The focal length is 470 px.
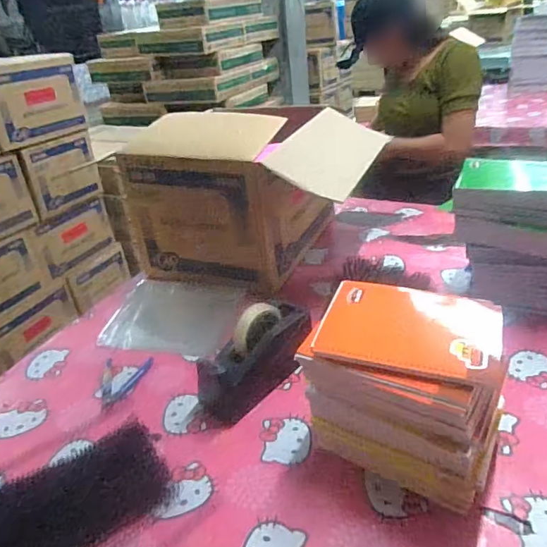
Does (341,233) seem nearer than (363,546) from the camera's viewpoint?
No

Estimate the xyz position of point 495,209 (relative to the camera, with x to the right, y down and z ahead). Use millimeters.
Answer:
(391, -113, 825)

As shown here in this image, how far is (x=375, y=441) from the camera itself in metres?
0.585

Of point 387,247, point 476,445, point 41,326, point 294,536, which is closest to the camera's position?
point 476,445

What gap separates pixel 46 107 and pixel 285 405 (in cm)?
184.4

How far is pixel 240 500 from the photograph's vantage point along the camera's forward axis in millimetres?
626

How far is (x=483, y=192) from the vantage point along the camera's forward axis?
82.1cm

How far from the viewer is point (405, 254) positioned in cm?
111.7

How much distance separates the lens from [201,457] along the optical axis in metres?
0.686

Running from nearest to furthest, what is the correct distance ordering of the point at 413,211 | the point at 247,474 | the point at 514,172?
the point at 247,474, the point at 514,172, the point at 413,211

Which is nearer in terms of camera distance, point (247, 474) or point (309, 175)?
point (247, 474)

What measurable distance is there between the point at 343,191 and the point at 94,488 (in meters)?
0.601

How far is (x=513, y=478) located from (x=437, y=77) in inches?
44.14

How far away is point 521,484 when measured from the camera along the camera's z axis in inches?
23.59

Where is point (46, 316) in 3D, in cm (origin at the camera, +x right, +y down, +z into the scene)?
(-104.5, 19.2, 222.2)

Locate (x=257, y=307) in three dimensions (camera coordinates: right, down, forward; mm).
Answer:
(-25, 53, 757)

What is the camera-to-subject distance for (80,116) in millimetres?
2136

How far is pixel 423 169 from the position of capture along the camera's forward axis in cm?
142.3

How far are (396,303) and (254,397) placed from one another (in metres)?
0.273

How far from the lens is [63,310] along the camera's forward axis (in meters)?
2.287

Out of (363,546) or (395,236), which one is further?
(395,236)

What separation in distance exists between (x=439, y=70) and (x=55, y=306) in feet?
6.249

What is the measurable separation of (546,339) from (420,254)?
1.139 feet
